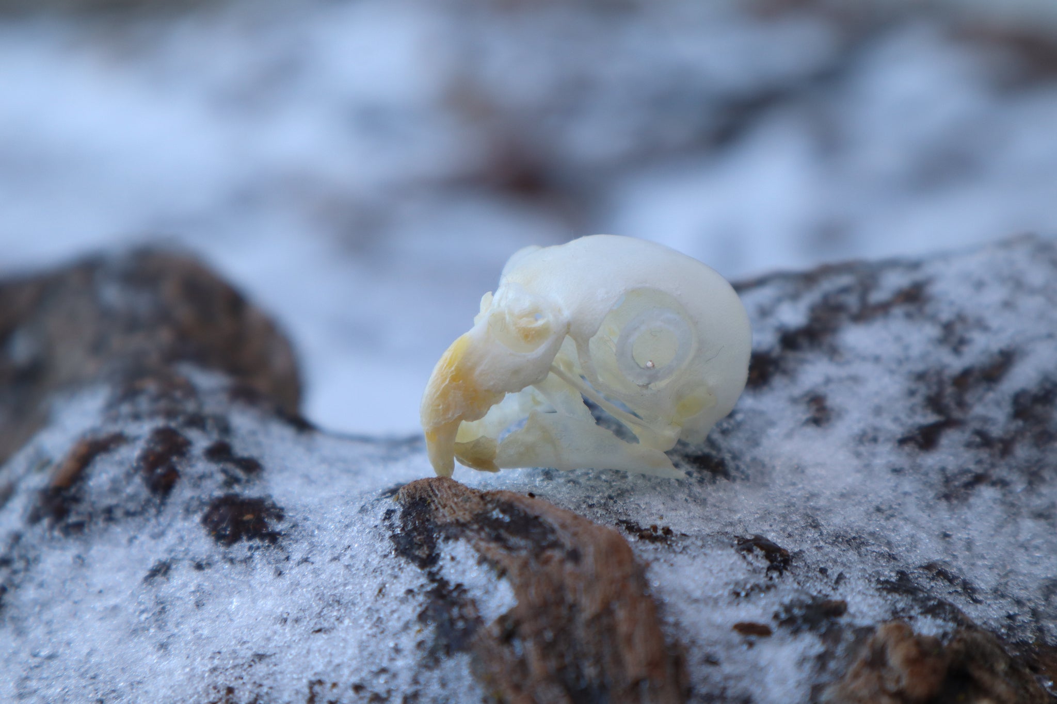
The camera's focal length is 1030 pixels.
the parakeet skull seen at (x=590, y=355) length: 3 cm
